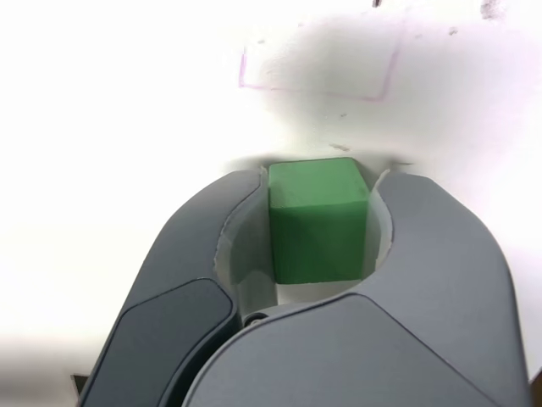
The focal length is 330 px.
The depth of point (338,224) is 12 cm.
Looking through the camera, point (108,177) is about 17 cm away.
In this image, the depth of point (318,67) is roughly 14 cm.
